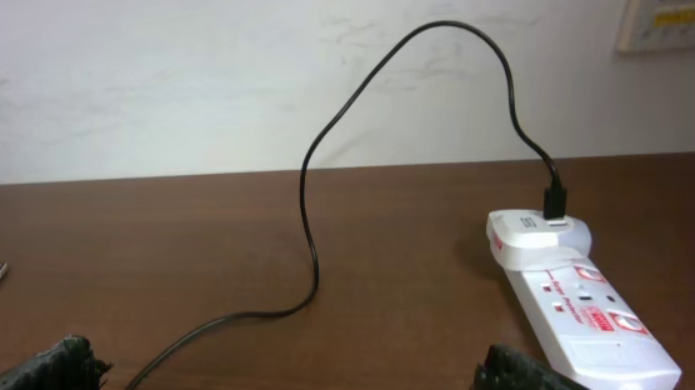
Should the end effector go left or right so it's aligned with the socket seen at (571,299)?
My answer: right.

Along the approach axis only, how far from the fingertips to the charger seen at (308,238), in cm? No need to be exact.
Looks like 32 centimeters.

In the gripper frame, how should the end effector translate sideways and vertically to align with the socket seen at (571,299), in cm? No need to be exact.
It's 21 centimeters right and 11 centimeters down in the gripper's frame.

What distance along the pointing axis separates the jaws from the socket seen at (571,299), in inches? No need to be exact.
7 inches forward.

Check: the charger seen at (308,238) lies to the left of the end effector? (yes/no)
No.

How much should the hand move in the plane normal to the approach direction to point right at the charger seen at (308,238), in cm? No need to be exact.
Shift 2 centimeters right and 14 centimeters down.

